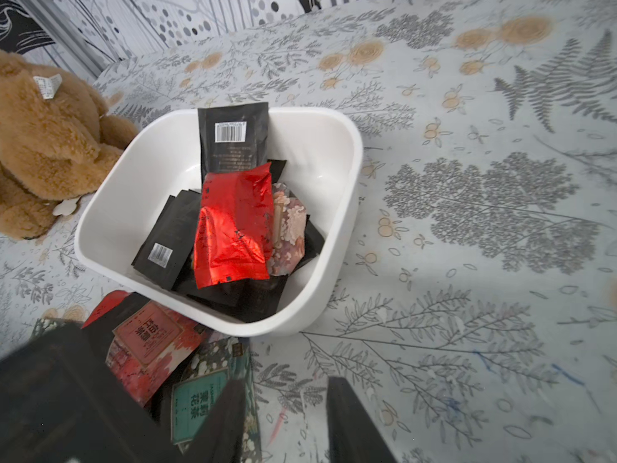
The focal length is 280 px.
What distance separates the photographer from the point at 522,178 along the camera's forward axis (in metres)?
0.21

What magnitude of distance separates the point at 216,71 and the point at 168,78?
0.358ft

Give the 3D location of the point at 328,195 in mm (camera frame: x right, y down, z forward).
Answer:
(17, -29, 251)

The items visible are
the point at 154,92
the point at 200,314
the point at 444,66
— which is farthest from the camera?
the point at 154,92

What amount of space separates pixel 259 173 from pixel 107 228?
0.17 m

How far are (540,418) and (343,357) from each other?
4.07 inches

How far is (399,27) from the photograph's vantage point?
33.4cm

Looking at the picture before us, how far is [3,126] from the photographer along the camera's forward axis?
286 millimetres

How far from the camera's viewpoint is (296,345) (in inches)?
8.04

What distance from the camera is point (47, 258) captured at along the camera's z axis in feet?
1.12

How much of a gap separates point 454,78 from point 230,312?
28.0 cm

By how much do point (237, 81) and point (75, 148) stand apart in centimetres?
22.0

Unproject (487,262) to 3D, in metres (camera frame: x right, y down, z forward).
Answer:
(0.116, 0.019, 0.195)

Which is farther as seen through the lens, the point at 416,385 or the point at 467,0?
the point at 467,0

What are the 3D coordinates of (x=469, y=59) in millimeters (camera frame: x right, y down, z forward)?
(151, -152, 281)

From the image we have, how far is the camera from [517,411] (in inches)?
6.20

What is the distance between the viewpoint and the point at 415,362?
0.18m

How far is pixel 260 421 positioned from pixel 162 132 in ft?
0.88

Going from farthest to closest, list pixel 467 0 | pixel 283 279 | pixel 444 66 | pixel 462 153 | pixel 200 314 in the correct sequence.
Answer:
pixel 467 0
pixel 444 66
pixel 462 153
pixel 283 279
pixel 200 314

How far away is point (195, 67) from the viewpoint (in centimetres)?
45.3

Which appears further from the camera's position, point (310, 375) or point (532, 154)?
point (532, 154)

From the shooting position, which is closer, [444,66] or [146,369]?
[146,369]

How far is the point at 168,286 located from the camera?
22.3 cm
